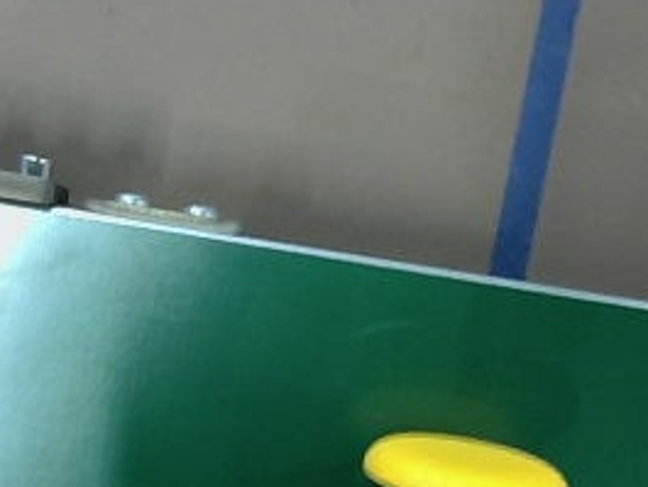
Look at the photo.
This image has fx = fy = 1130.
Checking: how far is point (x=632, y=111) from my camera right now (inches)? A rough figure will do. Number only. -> 12
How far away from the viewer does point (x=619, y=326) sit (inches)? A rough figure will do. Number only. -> 10
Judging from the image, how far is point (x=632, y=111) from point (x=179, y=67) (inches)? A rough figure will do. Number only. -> 5
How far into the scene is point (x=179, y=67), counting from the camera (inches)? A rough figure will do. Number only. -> 12
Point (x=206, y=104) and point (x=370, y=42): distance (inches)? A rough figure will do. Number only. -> 2
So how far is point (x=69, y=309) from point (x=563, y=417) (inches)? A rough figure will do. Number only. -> 4
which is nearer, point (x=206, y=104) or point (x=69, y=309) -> point (x=69, y=309)
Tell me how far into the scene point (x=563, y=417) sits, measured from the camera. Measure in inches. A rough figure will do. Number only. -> 9
